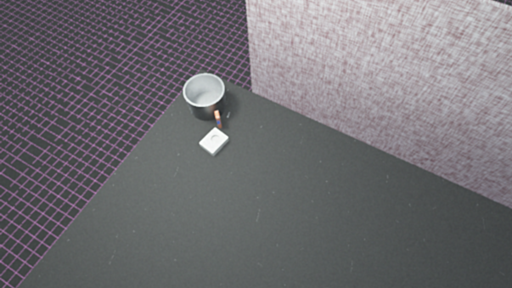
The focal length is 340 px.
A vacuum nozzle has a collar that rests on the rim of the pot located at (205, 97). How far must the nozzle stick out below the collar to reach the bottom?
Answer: Approx. 8.3 centimetres
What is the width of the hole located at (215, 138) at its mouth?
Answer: Approx. 2.8 centimetres
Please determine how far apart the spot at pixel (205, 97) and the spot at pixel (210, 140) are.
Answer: Approx. 17.9 centimetres
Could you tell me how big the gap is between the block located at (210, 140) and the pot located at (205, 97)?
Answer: Approx. 4.2 centimetres
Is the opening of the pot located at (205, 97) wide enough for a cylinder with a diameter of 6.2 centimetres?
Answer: Yes
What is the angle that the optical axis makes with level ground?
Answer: Approx. 62 deg
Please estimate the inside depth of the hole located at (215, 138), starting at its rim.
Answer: Approx. 1.0 centimetres
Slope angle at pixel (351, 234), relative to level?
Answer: Approx. 0 deg
